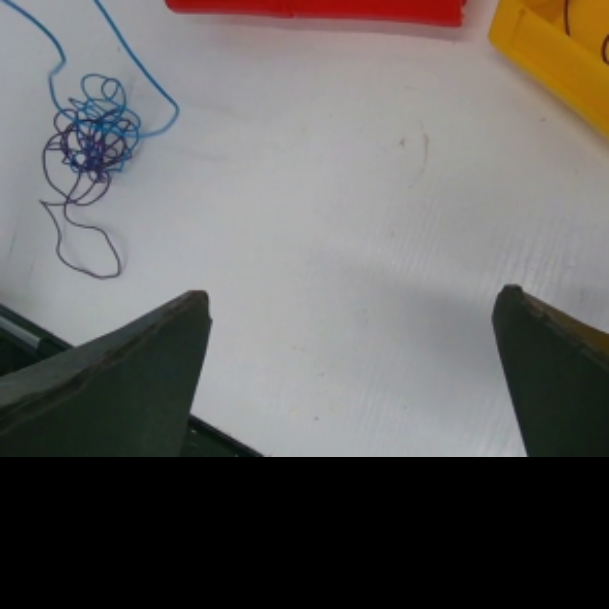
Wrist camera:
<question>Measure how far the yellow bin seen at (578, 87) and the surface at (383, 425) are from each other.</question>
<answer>Approx. 0.225 metres.</answer>
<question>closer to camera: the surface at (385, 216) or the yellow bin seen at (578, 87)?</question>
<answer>The yellow bin seen at (578, 87).</answer>
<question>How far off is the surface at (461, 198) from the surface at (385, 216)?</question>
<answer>Approx. 0.050 metres.</answer>
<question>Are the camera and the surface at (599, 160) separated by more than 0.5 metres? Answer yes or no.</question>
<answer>No.</answer>
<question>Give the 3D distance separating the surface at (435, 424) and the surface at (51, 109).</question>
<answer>Approx. 0.469 metres.</answer>
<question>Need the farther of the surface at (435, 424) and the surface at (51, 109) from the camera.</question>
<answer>The surface at (51, 109).</answer>
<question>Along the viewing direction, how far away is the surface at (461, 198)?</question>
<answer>Approx. 0.293 metres.</answer>
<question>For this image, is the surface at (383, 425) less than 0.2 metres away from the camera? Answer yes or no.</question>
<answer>No.</answer>
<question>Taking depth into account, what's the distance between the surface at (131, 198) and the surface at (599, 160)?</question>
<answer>Approx. 0.364 metres.</answer>
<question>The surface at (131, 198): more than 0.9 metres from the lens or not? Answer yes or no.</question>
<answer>No.</answer>
